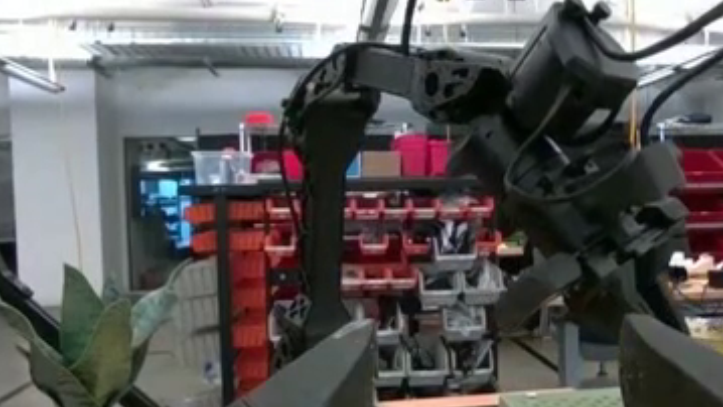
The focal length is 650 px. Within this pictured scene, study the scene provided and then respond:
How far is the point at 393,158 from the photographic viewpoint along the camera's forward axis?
8.265 ft

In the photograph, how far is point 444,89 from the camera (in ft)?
1.544

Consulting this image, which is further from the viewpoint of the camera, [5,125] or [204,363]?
[5,125]

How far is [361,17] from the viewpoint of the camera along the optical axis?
4.576 metres

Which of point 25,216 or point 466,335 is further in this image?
point 25,216

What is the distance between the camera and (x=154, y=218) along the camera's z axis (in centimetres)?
519.8

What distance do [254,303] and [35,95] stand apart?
11.120 feet

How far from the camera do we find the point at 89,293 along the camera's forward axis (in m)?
0.603

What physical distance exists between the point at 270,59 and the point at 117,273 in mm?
2011

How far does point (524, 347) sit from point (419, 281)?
201.1 cm

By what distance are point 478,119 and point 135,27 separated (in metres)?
4.992

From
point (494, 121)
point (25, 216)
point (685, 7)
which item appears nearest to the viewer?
point (494, 121)

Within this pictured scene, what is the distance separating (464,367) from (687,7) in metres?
3.600

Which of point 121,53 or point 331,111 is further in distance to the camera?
point 121,53

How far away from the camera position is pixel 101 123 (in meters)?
5.261

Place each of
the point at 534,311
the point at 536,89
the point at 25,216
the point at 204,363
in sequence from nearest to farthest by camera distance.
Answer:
the point at 534,311, the point at 536,89, the point at 204,363, the point at 25,216

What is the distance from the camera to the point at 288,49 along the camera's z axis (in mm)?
5021

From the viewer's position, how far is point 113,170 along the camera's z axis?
17.158 feet

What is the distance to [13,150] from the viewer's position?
520.3 cm

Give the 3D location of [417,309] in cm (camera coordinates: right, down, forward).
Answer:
(22.1, 40.6, 247.8)

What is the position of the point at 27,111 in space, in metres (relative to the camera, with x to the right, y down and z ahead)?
(-2.509, -0.686, 5.233)

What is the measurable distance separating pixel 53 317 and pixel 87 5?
14.167ft

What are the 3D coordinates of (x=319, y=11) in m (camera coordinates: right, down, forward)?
(-0.278, -1.330, 4.635)
